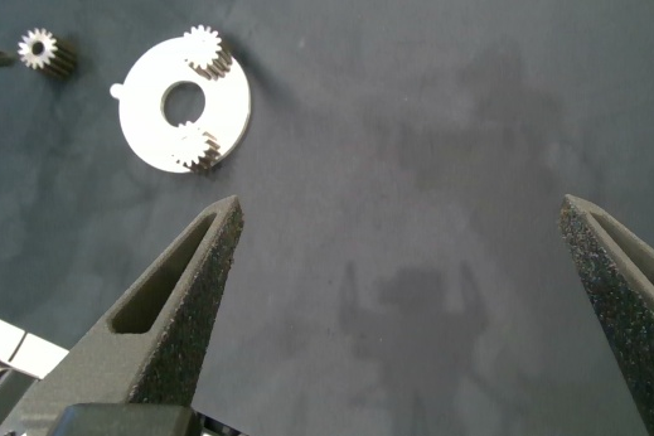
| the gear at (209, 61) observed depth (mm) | 382 |
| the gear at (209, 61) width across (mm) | 38 |
